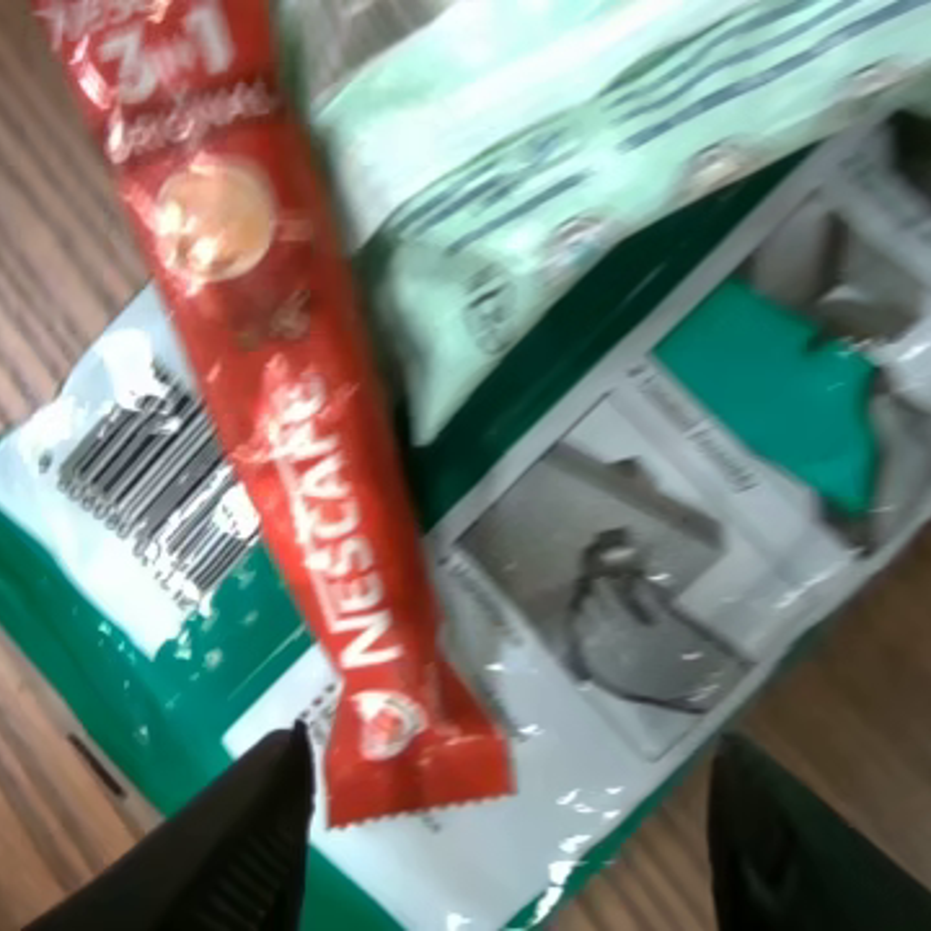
Looking at the wrist feed, should the fingers be moved up or down to point at the packet seen at 169,63? Up
quick check: the packet seen at 169,63 left or right of the tool tip Left
Does the TCP fall short of the packet seen at 169,63 after 10 centimetres along its heading? Return a boolean. False
